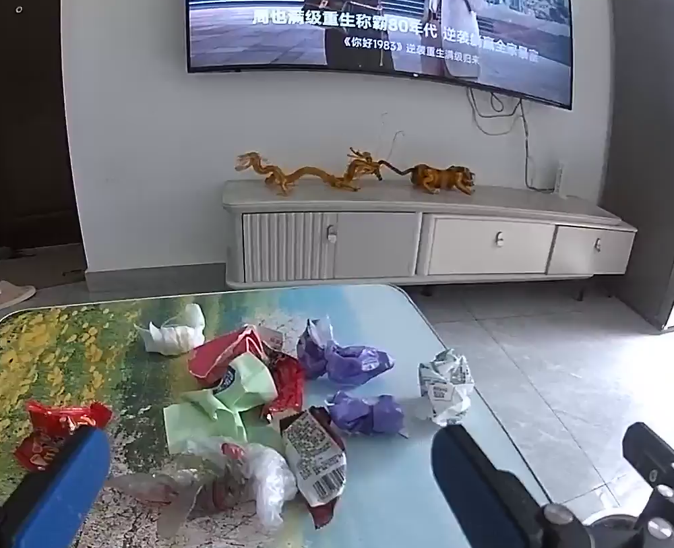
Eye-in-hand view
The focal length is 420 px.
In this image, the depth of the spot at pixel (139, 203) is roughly 1.39 m.
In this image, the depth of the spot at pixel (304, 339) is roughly 0.39 m.
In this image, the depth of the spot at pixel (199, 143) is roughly 1.34 m.
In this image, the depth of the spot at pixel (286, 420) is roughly 0.33 m.
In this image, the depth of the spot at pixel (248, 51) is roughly 1.19 m.
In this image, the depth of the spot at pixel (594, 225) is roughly 1.52 m.
